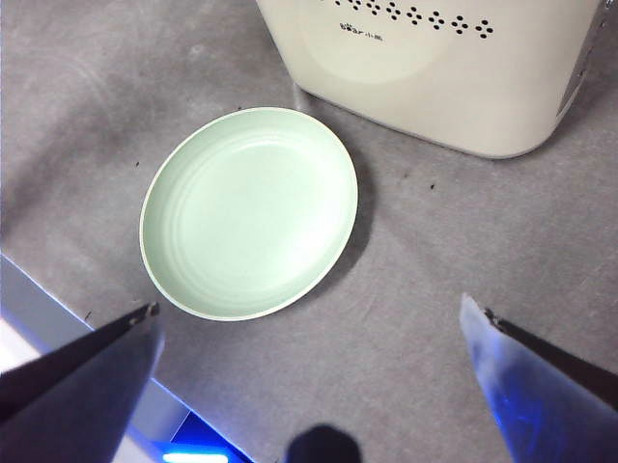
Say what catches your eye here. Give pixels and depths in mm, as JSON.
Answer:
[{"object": "plate", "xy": [248, 212], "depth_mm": 390}, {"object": "table", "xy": [434, 259], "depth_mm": 342}]

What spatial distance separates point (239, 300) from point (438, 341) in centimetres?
16.0

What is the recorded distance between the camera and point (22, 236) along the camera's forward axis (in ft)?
1.503

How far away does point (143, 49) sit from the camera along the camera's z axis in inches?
20.45

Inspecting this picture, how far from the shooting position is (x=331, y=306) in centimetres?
34.8

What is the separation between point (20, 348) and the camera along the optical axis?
16.08 inches

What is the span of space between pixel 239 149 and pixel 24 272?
10.00 inches

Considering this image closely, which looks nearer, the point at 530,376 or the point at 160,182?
the point at 530,376

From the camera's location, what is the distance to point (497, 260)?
32.9cm

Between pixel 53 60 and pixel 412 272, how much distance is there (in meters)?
0.525

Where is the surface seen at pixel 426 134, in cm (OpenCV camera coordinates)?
(9.0, -7.9, 35.8)

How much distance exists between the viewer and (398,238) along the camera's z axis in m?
0.355

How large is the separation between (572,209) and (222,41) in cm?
39.2

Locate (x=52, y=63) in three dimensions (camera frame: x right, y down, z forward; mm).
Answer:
(-335, -213, 554)

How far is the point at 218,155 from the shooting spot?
16.29 inches

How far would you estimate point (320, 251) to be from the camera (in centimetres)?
35.9

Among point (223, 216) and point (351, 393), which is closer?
point (351, 393)

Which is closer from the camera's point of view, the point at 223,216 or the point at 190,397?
the point at 190,397
